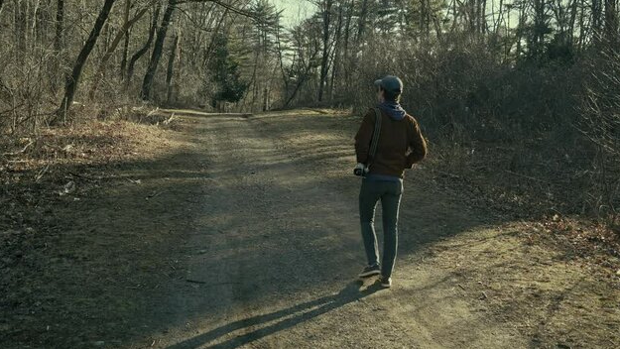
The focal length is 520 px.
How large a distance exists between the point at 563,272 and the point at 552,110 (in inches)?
564

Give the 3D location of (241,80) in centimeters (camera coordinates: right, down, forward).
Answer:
(-692, -948, 5279)

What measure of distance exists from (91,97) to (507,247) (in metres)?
14.2

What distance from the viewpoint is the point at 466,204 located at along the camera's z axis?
1028cm

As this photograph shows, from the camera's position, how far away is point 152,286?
562 centimetres

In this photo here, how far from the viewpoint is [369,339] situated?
459 cm

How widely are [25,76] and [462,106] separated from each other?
1420cm

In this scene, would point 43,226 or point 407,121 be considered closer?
point 407,121

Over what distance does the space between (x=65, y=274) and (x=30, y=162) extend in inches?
219

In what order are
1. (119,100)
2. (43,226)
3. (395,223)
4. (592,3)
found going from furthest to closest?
1. (592,3)
2. (119,100)
3. (43,226)
4. (395,223)

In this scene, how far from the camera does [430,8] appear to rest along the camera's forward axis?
42169 millimetres

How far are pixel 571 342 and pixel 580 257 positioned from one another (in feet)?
10.8

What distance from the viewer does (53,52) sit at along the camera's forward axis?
41.1 feet

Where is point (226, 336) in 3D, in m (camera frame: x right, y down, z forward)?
(-0.73, 1.41, 4.54)

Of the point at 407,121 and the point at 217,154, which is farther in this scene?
the point at 217,154

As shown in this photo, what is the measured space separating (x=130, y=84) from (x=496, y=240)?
19.4m

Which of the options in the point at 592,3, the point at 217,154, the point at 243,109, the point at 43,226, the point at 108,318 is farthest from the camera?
the point at 243,109

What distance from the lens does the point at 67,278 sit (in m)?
5.69

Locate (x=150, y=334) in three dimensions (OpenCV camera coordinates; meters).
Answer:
(-1.38, 1.39, 4.52)

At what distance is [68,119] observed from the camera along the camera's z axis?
596 inches

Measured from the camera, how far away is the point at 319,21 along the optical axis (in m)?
49.0

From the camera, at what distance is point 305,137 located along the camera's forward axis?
19.3 metres

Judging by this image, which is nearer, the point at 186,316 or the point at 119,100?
the point at 186,316
